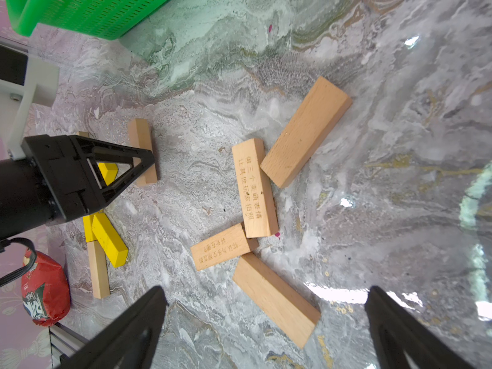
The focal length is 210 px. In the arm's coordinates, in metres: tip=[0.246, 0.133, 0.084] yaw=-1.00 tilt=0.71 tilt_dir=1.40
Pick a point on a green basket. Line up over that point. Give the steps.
Green basket: at (101, 18)
Where the gripper would land: (316, 251)
Offset right in the picture ≈ -0.240 m
Offset up in the picture ≈ 0.226 m
Picture right, in the arm's axes = (cos(yaw), sin(yaw)) = (cos(-1.00), sin(-1.00)) = (0.540, -0.841)
Picture up, in the arm's axes = (-sin(yaw), cos(yaw)) = (0.841, 0.540)
Move = offset right × picture right + offset up × picture up = -0.240 × (0.540, -0.841) + 0.226 × (0.841, 0.540) = (0.060, 0.324) m
Target = tip + move = (0.246, 0.133) + (0.060, 0.324) = (0.306, 0.457) m
Distance to move = √(0.060² + 0.324²) = 0.330 m
Lined up before the move (within 0.02 m)? 0.330 ≥ 0.02, so no
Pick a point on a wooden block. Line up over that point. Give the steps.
Wooden block: at (325, 105)
Where the gripper would land: (316, 251)
Offset right in the picture ≈ 0.012 m
Offset up in the picture ≈ 0.096 m
Picture right, in the arm's axes = (cos(yaw), sin(yaw)) = (cos(-1.00), sin(-1.00)) = (0.540, -0.841)
Picture up, in the arm's axes = (-sin(yaw), cos(yaw)) = (0.841, 0.540)
Move = offset right × picture right + offset up × picture up = 0.012 × (0.540, -0.841) + 0.096 × (0.841, 0.540) = (0.087, 0.042) m
Target = tip + move = (0.246, 0.133) + (0.087, 0.042) = (0.333, 0.175) m
Distance to move = √(0.087² + 0.042²) = 0.097 m
Lined up before the move (within 0.02 m)? 0.097 ≥ 0.02, so no
